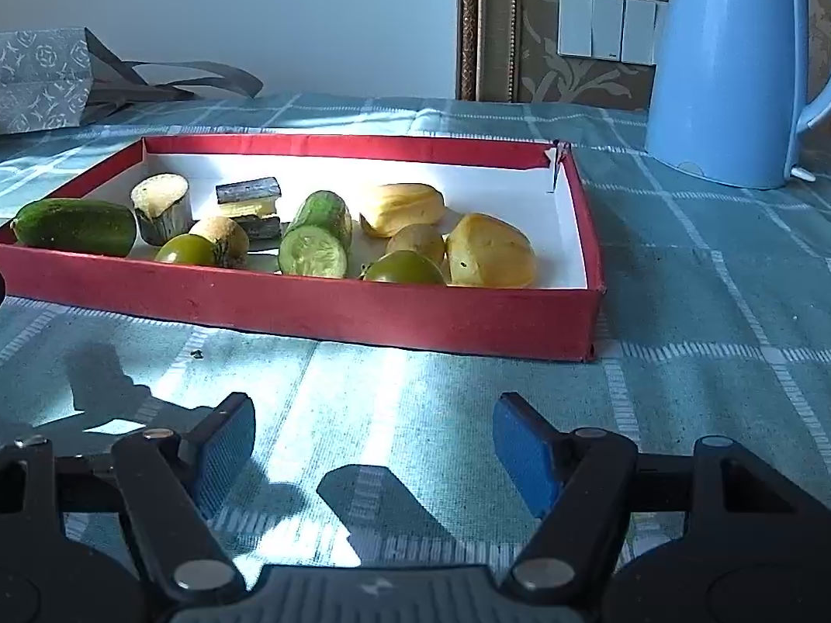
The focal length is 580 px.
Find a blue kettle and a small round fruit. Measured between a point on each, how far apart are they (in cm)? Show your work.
Blue kettle: pixel (731, 111), depth ≈ 41.7 cm
Small round fruit: pixel (403, 264), depth ≈ 24.3 cm
Difference across the image ≈ 32.0 cm
Depth difference = 41.7 − 24.3 = 17.4 cm
Straight-line distance = √(difference across the image² + depth difference²) = √(32.0² + 17.4²) = 36.4 cm
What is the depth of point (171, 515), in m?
0.068
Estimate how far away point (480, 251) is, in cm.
26.8
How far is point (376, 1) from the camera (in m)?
0.743
